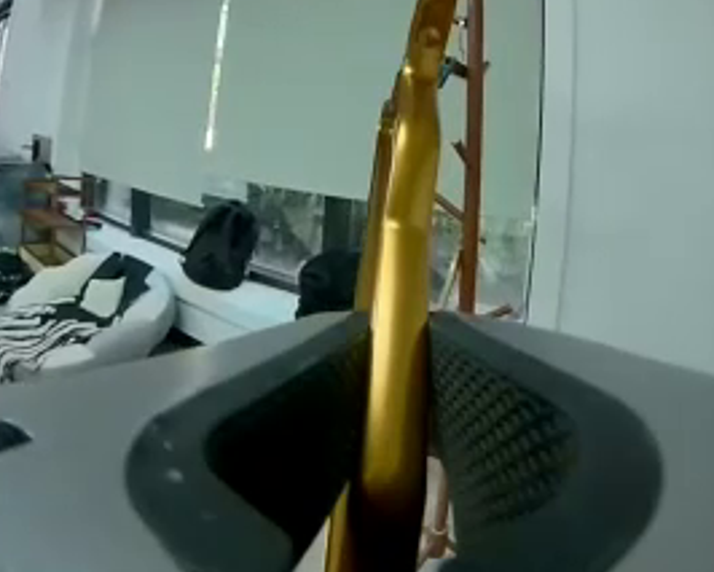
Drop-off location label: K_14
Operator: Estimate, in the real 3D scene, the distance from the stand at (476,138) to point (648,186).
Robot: 0.69 meters
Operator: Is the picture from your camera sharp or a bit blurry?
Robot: A bit blurry
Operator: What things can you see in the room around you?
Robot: Gold object, black bags, bean bag, wooden shelf, window blinds, brown pole
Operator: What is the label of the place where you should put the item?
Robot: K_14
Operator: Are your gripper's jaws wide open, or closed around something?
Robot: Closed around something
